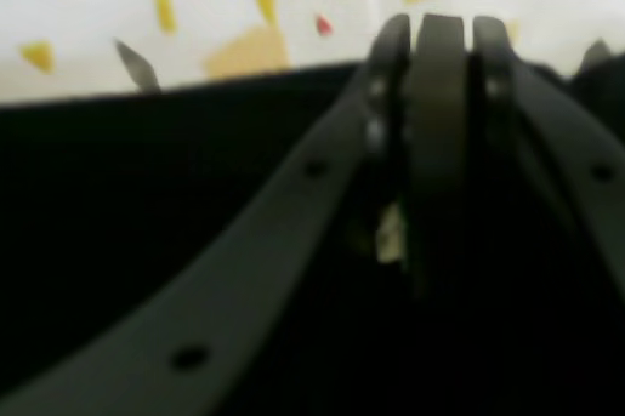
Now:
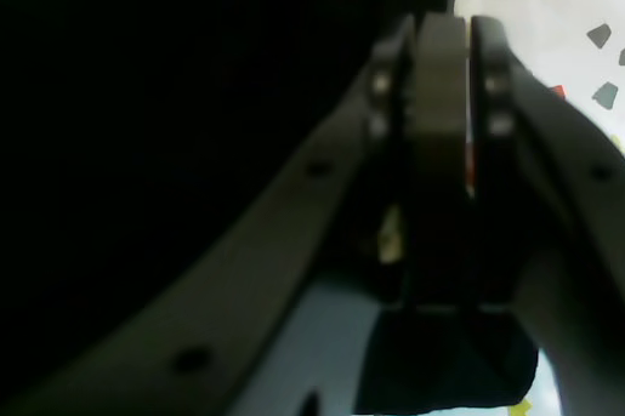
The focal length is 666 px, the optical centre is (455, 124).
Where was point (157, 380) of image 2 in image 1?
on the gripper
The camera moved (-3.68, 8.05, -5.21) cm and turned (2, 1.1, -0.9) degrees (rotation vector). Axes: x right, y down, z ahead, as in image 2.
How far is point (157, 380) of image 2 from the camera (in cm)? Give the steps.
In image 1: it moves with the camera, so can't triangulate
Depth ≈ 5.5 cm
